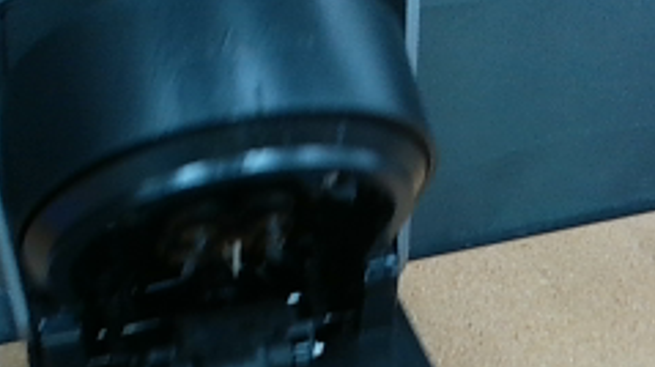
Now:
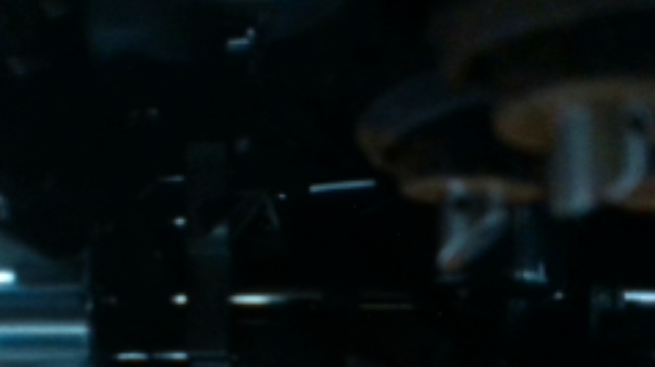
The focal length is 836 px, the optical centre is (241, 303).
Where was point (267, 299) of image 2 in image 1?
[137, 328]
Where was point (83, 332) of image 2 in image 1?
[78, 332]
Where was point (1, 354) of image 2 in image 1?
[47, 349]
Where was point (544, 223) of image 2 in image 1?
[232, 277]
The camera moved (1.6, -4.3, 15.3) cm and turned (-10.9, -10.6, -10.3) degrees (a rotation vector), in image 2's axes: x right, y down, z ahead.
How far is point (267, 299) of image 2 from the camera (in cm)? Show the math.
In image 1: (137, 328)
Lens distortion: small
With the camera's turn undone = (137, 328) rotated by (10.9, 10.6, 10.3) degrees = (303, 163)
Shift in y = 163 − 299 = -136 px
Pixels from centre = 163 − 303 = -140 px
Depth = (focal length × move down − pixels from centre × move ahead) / shift = (836 × (-4.3) − (-140) × 15.3) / (-136) = (-3594.8 − (-2142)) / (-136) = -1452.8 / (-136) = 10.7 cm
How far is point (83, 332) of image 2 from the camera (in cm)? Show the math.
In image 1: (78, 332)
Lens distortion: small
With the camera's turn undone = (78, 332) rotated by (10.9, 10.6, 10.3) degrees = (245, 157)
Shift in y = 157 − 332 = -175 px
Pixels from centre = 157 − 303 = -146 px
Depth = (focal length × move down − pixels from centre × move ahead) / shift = (836 × (-4.3) − (-146) × 15.3) / (-175) = (-3594.8 − (-2233.8)) / (-175) = -1361 / (-175) = 7.8 cm
